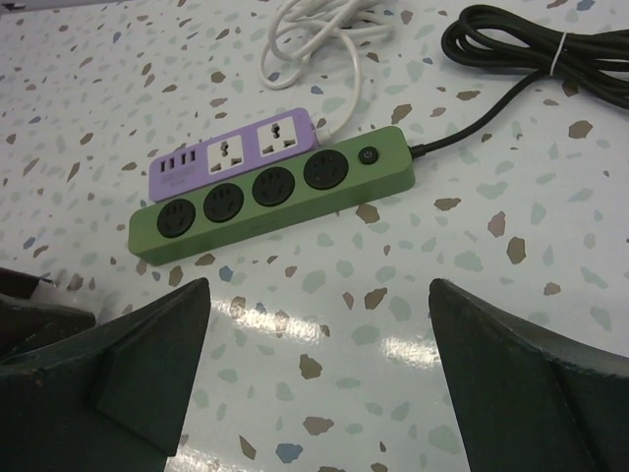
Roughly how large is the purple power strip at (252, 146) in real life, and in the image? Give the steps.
Actual size ≈ 15.9 cm
Edge pixels: (149, 181), (314, 126)
Size in the image = √((314 - 149)² + (181 - 126)²) = 174 px
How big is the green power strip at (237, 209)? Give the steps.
Actual size ≈ 24.6 cm
Edge pixels: (129, 245), (410, 153)
Size in the image = √((410 - 129)² + (245 - 153)²) = 296 px
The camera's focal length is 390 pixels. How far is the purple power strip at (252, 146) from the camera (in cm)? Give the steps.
Distance from the camera = focal length × actual size / size in the image = 390 × 15.9 / 174 = 35.6 cm
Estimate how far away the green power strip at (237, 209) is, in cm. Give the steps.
Distance from the camera = focal length × actual size / size in the image = 390 × 24.6 / 296 = 32.4 cm
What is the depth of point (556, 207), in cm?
27.6
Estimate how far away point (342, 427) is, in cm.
25.7
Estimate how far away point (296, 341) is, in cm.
28.9
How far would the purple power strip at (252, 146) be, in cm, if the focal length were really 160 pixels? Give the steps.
Distance from the camera = focal length × actual size / size in the image = 160 × 15.9 / 174 = 14.6 cm
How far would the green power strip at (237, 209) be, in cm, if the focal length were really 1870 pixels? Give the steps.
Distance from the camera = focal length × actual size / size in the image = 1870 × 24.6 / 296 = 155.4 cm
